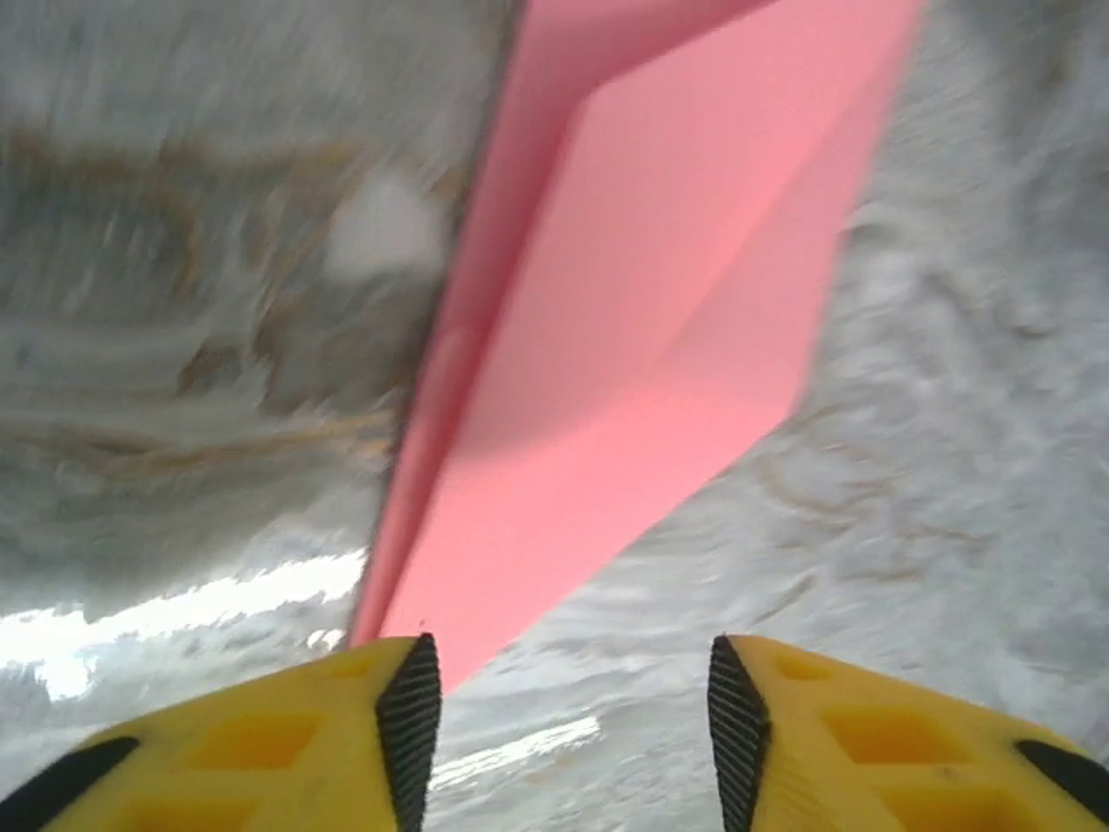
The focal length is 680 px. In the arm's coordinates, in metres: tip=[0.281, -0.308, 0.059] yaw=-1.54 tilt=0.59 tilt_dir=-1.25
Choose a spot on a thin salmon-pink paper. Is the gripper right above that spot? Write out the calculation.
Thin salmon-pink paper: at (683, 143)
Spot straight below the gripper: (445, 545)
Offset right in the picture ≈ 0.052 m
Offset up in the picture ≈ 0.073 m
Picture right, in the arm's axes = (cos(yaw), sin(yaw)) = (cos(-1.54), sin(-1.54)) = (0.031, -1.000)
Picture up, in the arm's axes = (-sin(yaw), cos(yaw)) = (1.000, 0.031)
Move = offset right × picture right + offset up × picture up = 0.052 × (0.031, -1.000) + 0.073 × (1.000, 0.031) = (0.075, -0.050) m
New position = tip + move = (0.281, -0.308) + (0.075, -0.050) = (0.356, -0.358) m
Distance to move = √(0.075² + (-0.050)²) = 0.090 m
Lined up (within 0.02 m)? 0.090 ≥ 0.02, so no
